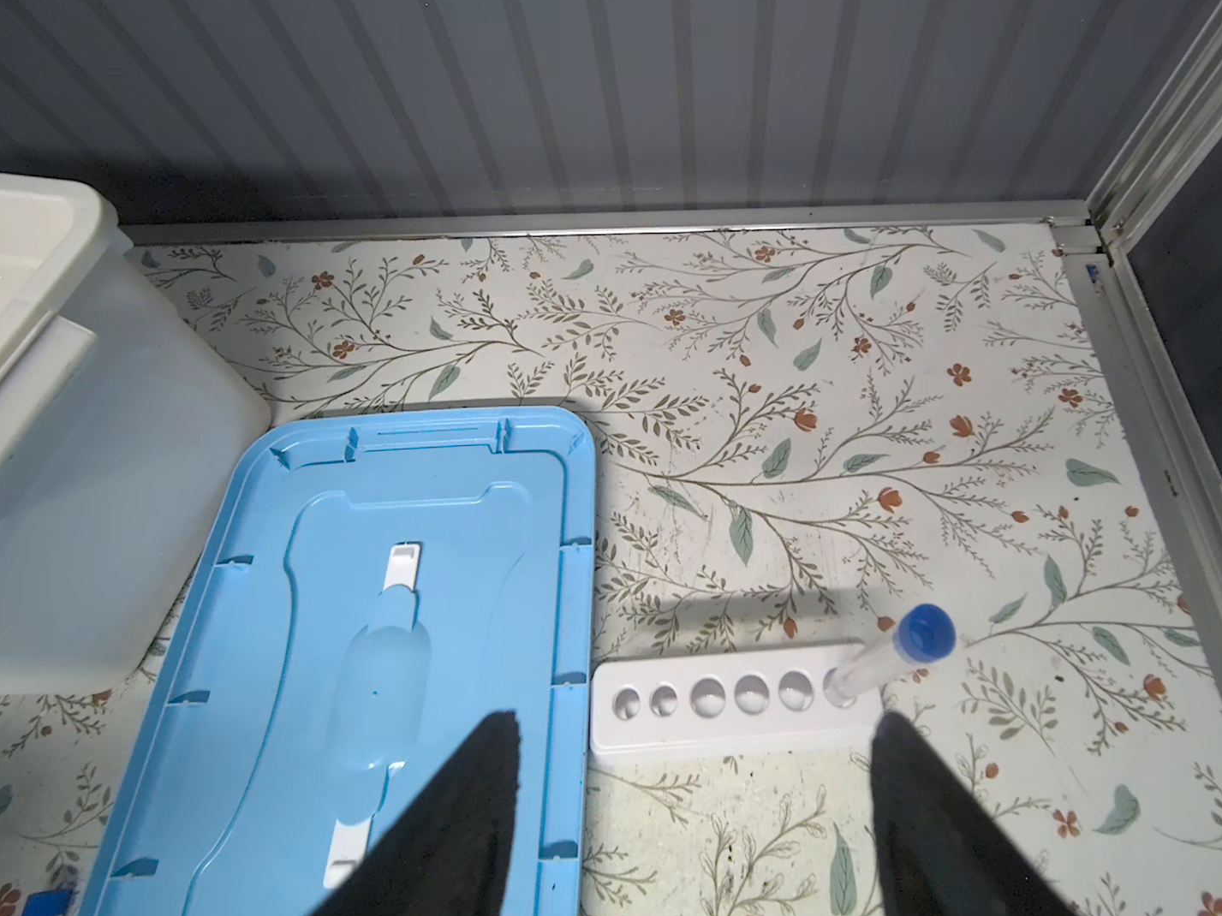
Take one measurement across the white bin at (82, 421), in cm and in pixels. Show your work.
Physical size: about 25.6 cm
Edges: (85, 187), (85, 692)
Size in pixels = 692 - 187 = 505 px
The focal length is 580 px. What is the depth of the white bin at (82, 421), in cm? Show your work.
Depth = focal length * physical size / size in pixels = 580 * 25.6 / 505 = 29.4 cm
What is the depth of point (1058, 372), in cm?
40.8
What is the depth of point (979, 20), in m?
0.390
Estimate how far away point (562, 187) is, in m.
0.511
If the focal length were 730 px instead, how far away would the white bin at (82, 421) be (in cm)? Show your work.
Depth = focal length * physical size / size in pixels = 730 * 25.6 / 505 = 37.0 cm
